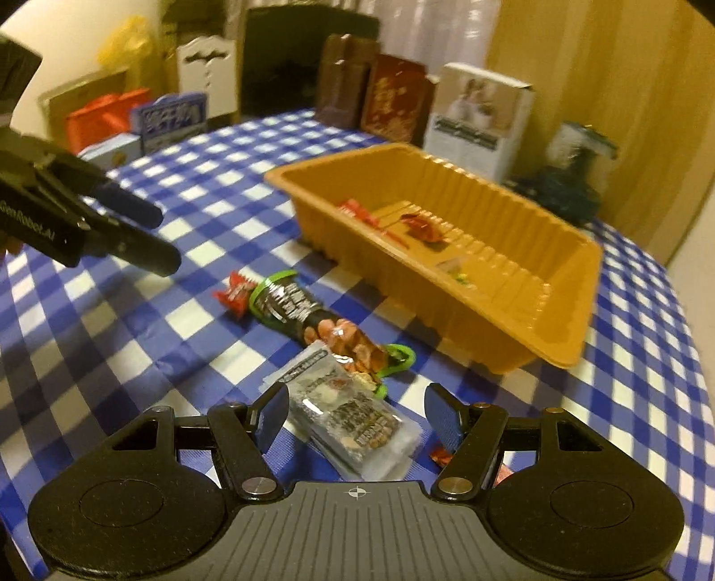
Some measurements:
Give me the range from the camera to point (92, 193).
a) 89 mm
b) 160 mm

b)

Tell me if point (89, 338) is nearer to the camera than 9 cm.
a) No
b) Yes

a)

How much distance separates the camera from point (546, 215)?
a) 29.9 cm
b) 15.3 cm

a)

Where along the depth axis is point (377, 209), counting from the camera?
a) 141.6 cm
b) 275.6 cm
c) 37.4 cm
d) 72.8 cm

c)

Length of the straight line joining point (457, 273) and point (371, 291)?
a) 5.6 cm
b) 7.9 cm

b)

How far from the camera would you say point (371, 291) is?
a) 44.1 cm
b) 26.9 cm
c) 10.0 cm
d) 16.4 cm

b)

